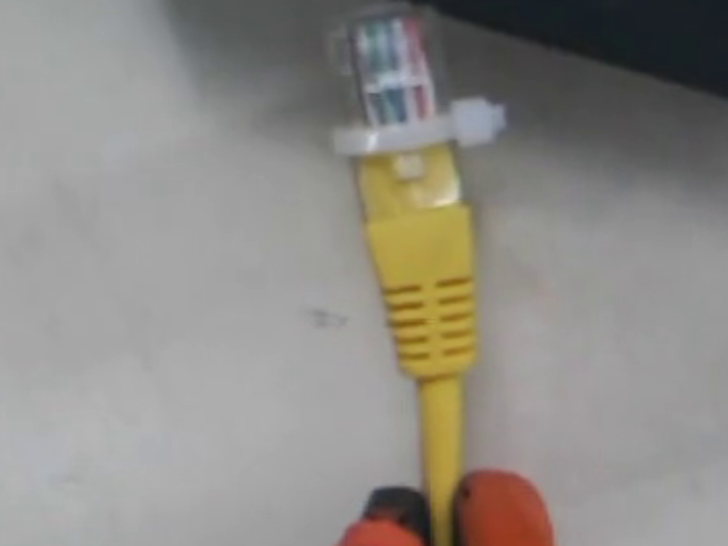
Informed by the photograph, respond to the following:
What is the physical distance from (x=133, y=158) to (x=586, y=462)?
0.251 feet

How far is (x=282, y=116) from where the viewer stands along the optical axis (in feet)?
0.454

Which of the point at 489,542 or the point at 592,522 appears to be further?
the point at 592,522

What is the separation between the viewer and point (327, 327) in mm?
144

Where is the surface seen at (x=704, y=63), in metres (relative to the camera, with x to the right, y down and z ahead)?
(0.036, -0.023, 0.108)

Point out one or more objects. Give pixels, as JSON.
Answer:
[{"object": "yellow ethernet cable", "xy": [427, 292]}]

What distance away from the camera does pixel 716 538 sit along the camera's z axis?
147 mm

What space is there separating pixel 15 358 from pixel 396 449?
5.5 cm

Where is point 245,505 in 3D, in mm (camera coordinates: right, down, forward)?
(-17, 34, 150)

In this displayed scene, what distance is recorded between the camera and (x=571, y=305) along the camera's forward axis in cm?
14.1

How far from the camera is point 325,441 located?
147 millimetres

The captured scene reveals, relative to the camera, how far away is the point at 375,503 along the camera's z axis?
112mm

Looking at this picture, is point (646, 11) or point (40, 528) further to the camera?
point (40, 528)

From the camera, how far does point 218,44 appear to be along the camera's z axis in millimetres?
137

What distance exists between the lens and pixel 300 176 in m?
0.140

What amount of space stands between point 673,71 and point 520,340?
4.8 cm

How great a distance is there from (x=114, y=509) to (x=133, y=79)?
0.062 meters
